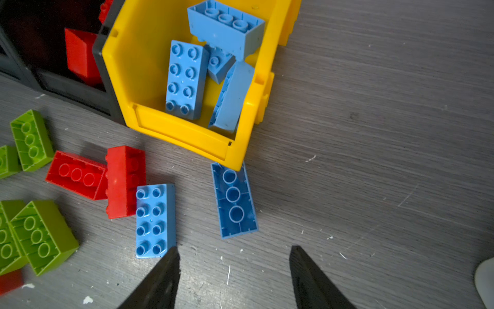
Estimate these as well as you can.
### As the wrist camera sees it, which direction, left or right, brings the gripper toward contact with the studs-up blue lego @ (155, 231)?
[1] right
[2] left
2

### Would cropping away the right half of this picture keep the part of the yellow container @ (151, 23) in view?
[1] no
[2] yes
2

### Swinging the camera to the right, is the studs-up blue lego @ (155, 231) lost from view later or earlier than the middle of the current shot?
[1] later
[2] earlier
2

